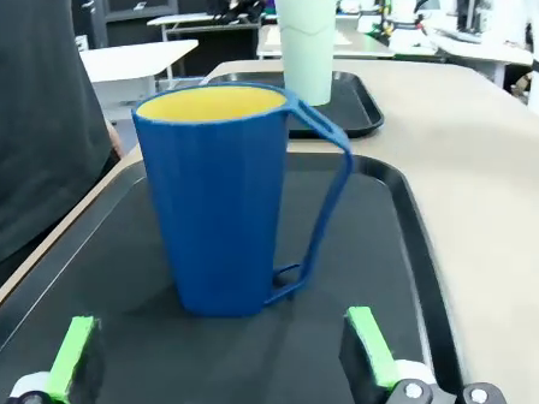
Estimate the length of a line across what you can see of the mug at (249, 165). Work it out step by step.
Actual size ~ 12.5 cm
Opposite edges: (229, 84), (282, 297)
Size in the image = sqrt((282 - 229)**2 + (297 - 84)**2) = 219 px
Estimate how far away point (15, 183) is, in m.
0.38
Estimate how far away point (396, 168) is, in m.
0.37
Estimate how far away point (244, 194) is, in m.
0.20
